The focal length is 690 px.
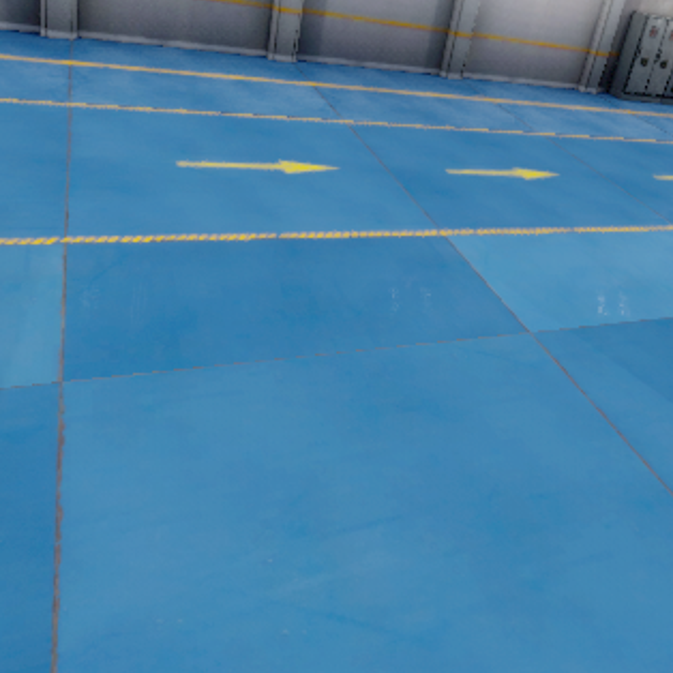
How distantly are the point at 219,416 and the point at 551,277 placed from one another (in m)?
4.20

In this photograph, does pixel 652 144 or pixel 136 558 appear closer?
pixel 136 558

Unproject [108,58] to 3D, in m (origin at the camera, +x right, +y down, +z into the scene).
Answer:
(-3.86, -4.81, 11.85)

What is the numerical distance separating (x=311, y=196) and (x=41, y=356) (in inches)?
154

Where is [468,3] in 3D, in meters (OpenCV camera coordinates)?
(2.87, -7.37, 13.88)

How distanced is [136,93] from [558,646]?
954 centimetres

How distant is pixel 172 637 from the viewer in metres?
3.99

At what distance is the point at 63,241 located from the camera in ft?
22.6

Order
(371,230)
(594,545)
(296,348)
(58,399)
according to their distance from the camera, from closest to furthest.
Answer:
1. (594,545)
2. (58,399)
3. (296,348)
4. (371,230)

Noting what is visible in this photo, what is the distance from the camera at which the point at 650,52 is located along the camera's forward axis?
15473 mm

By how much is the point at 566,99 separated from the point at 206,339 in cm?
1257

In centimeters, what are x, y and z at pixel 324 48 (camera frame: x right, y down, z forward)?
(-26, -613, 1393)

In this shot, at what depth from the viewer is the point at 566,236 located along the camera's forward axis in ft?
28.2

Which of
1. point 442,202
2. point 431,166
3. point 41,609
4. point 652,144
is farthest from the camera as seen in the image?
point 652,144

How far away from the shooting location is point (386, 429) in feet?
17.5

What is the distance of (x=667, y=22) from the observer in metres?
15.1

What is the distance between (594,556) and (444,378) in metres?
1.85

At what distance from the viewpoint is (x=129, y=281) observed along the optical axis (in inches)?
255

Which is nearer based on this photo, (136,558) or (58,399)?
(136,558)

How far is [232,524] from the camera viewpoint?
455 centimetres

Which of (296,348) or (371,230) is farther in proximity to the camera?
(371,230)

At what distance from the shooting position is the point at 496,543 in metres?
4.62

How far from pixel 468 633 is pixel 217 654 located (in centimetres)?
132
